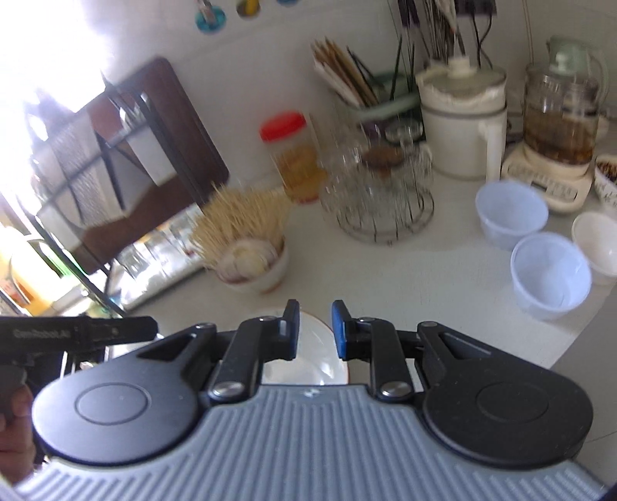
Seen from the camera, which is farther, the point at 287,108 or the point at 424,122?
the point at 287,108

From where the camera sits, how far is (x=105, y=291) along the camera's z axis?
1.492 feet

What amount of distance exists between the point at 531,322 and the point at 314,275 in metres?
0.31

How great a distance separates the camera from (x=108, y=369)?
51 mm

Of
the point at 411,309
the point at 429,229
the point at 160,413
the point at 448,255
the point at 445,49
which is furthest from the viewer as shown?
the point at 445,49

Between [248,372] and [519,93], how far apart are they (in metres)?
1.02

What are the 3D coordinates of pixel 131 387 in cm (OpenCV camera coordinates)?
(-4.1, 3.4, 4.7)

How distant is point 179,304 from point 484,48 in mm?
1007

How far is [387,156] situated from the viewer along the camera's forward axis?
1.161 feet

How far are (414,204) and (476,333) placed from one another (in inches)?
9.81

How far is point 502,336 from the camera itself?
260 millimetres

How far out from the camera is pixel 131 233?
1.589 feet

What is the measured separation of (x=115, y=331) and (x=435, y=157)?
54.6 cm

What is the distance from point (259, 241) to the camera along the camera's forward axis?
36.6 centimetres

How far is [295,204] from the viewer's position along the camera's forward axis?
57.5 cm

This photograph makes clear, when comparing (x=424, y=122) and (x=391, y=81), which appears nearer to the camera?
(x=424, y=122)

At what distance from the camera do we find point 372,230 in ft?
1.45

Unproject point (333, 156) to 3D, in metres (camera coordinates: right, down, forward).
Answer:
(0.030, -0.114, 0.397)

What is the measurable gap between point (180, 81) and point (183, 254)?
34.6 centimetres

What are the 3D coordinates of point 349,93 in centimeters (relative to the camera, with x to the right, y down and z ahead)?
(6.9, -26.0, 47.1)

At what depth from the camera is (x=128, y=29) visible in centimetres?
34.1

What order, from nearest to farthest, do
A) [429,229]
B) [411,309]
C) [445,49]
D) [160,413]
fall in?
[160,413] → [411,309] → [429,229] → [445,49]

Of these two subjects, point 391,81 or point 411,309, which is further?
point 391,81
